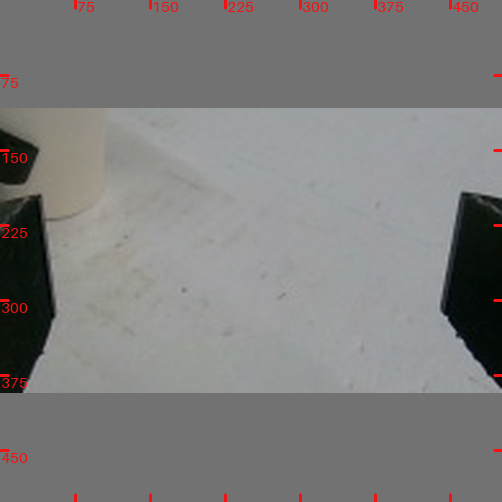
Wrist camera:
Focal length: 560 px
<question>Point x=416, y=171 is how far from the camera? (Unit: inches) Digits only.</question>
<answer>13.1</answer>
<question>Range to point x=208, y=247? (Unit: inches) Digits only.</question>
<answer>10.9</answer>
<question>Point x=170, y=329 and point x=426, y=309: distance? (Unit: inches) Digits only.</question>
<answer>4.4</answer>
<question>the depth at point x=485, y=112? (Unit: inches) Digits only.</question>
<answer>15.2</answer>
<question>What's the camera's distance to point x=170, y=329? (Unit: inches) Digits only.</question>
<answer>9.3</answer>
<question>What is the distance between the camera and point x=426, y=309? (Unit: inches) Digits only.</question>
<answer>9.9</answer>
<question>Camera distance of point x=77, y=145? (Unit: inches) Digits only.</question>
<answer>10.5</answer>
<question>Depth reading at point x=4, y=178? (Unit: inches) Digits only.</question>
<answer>10.0</answer>
